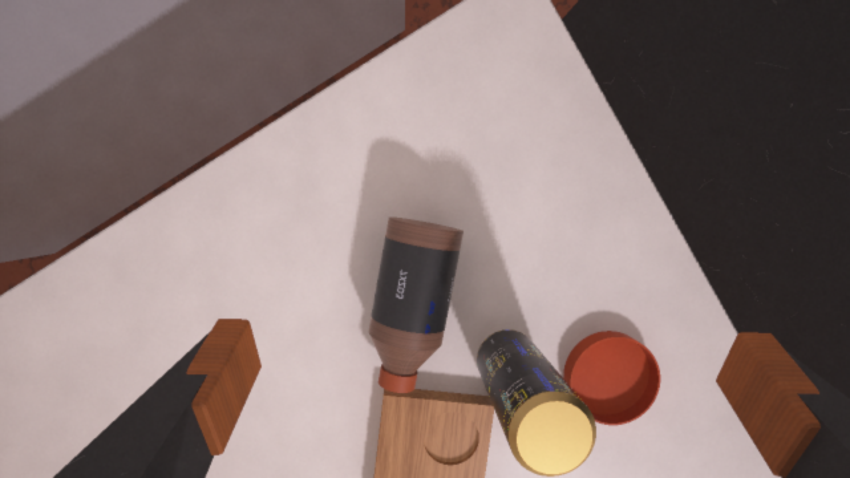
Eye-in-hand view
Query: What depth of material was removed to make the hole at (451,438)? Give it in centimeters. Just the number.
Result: 0.4
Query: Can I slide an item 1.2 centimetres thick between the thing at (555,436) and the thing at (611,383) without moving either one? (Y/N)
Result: Y
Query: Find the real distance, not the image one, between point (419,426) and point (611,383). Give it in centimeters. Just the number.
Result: 17.3
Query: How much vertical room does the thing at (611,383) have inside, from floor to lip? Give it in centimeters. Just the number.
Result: 1.5
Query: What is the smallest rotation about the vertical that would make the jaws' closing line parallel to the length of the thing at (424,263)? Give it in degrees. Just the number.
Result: 80
